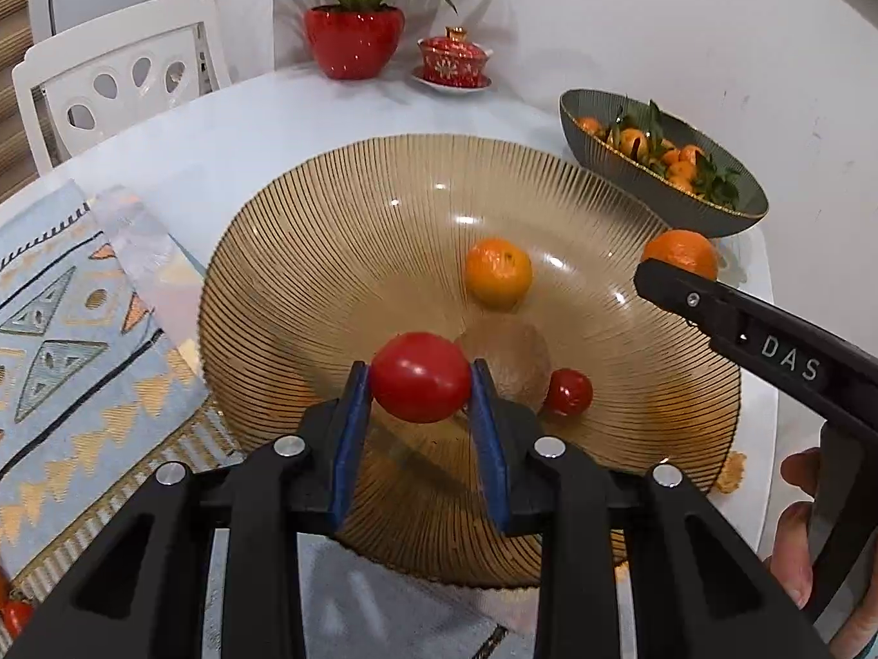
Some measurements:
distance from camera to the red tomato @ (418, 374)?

10.8 cm

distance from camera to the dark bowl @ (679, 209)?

28.6 cm

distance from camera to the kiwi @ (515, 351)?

17.8 cm

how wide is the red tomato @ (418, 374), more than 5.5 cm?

Nope

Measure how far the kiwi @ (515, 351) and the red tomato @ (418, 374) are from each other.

8.4 cm

